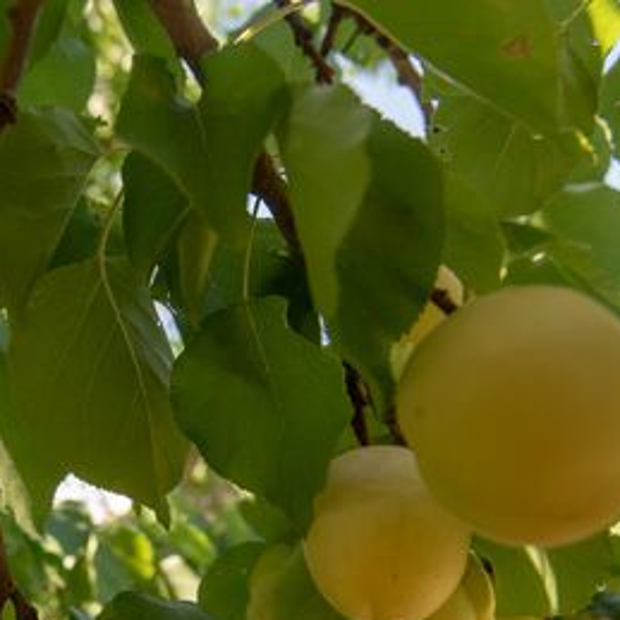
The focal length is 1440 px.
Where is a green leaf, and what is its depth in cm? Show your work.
Position in the image: (362, 219)
Endpoints: (336, 87), (388, 377)
Span in the image = sqrt((388 - 336)^2 + (377 - 87)^2) = 295 px
True span ≈ 6.5 cm
Depth = focal length * true span / span in the image = 1440 * 6.5 / 295 = 31.7 cm
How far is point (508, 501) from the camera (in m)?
0.287
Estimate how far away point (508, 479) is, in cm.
28.4
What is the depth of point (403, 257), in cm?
31.9
